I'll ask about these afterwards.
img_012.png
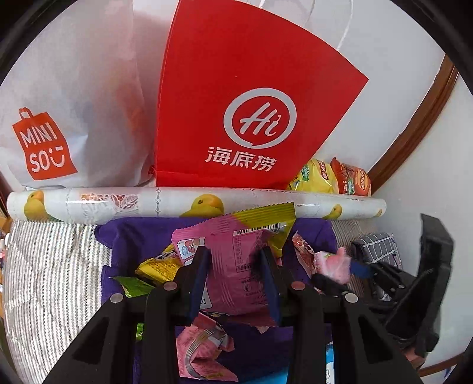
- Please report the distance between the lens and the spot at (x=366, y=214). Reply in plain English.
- Roughly 38.2 cm.
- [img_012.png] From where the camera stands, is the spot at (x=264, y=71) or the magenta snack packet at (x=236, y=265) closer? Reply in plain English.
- Pretty sure it's the magenta snack packet at (x=236, y=265).
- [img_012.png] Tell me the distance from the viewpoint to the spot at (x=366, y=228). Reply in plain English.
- 42.2 cm.
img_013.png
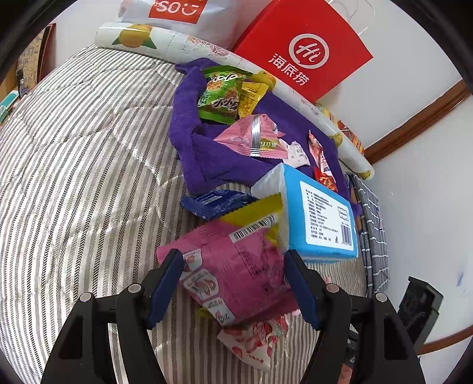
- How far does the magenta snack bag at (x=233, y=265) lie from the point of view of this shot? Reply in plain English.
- 10.5 cm.
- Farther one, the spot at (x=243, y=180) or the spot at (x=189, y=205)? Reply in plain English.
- The farther one is the spot at (x=243, y=180).
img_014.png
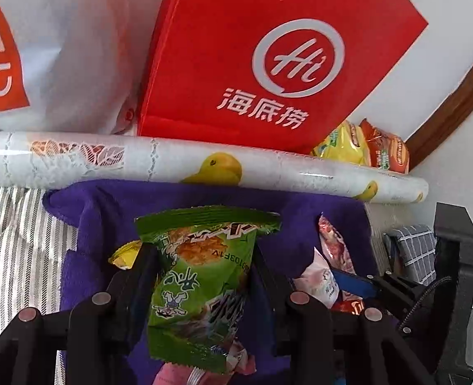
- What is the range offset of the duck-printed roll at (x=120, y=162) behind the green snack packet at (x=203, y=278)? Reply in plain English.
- It's 8.5 cm farther away.
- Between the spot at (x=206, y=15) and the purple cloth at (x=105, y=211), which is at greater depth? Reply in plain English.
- The purple cloth at (x=105, y=211) is deeper.
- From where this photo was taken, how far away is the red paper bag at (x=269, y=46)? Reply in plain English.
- The camera is 17.6 cm from the red paper bag at (x=269, y=46).
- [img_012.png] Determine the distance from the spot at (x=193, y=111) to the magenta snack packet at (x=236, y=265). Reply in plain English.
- Estimated: 15.0 cm.
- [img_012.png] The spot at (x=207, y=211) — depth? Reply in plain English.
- Around 21.9 cm.
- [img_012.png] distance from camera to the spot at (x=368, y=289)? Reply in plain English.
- 28.2 cm from the camera.
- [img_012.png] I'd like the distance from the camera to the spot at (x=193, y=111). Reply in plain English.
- The camera is 16.4 cm from the spot at (x=193, y=111).
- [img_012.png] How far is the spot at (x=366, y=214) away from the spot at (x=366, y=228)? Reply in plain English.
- Straight line: 6.9 cm.
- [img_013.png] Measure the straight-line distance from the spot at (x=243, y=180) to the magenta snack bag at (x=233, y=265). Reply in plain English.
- Best guess: 11.1 cm.
